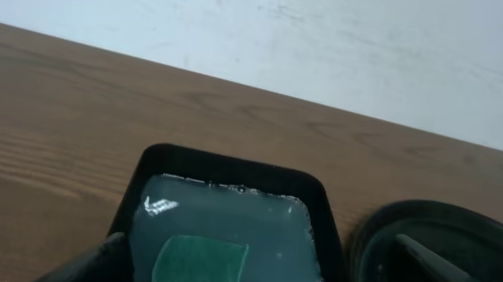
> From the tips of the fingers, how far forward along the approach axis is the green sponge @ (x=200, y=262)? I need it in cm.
10.4 cm
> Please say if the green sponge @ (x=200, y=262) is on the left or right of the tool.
left
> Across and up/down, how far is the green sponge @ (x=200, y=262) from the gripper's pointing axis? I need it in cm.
4.3 cm left and 11.7 cm down
